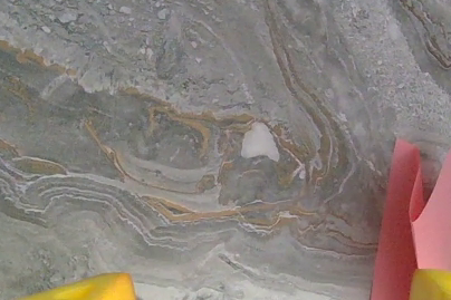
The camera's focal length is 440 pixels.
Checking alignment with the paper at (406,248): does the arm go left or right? To reach the paper at (406,248), the hand has to go right.
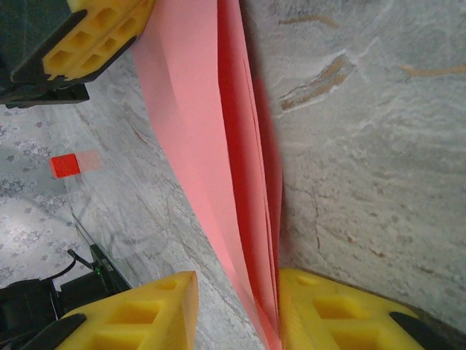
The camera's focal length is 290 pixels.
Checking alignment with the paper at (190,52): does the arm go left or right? To reach the paper at (190,52), the hand has to go left.
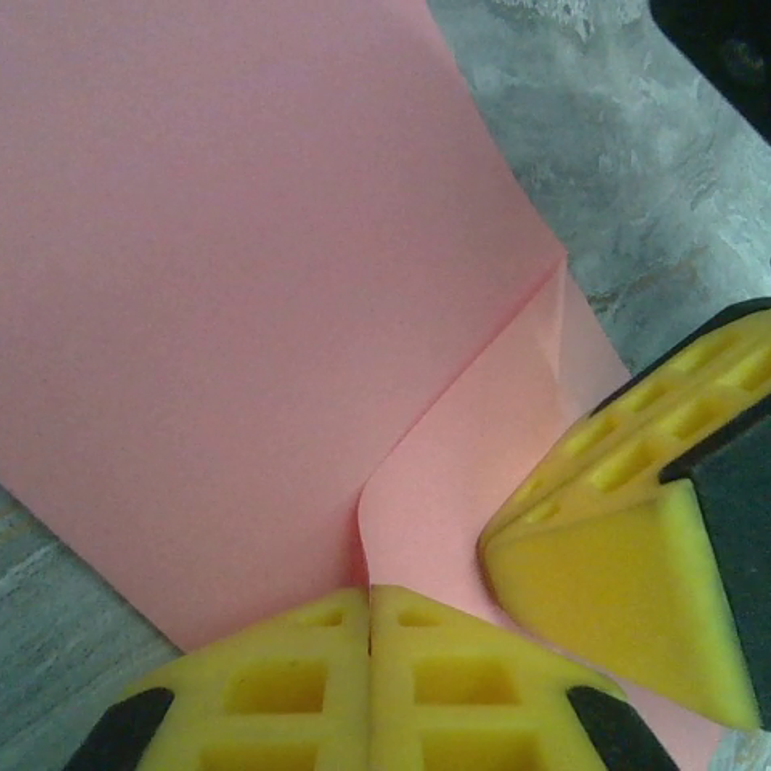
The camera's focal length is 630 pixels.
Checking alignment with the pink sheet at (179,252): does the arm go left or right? To reach the pink sheet at (179,252), the hand has to go left.
